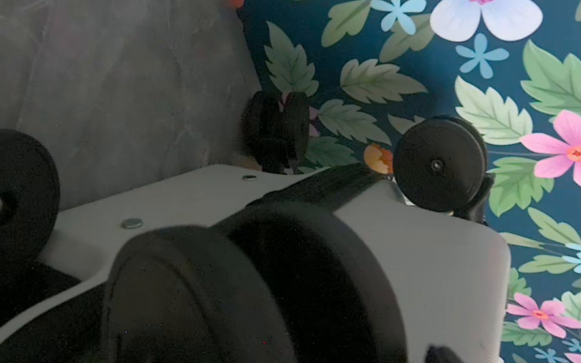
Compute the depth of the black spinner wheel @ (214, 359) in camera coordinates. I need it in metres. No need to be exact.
roughly 0.08 m
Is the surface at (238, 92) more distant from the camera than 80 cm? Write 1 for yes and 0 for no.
0
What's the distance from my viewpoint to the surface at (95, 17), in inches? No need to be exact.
roughly 9 in
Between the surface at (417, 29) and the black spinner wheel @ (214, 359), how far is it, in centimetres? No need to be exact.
roughly 29 cm
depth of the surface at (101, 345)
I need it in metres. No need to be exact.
roughly 0.11 m
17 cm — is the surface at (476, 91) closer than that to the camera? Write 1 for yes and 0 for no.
0
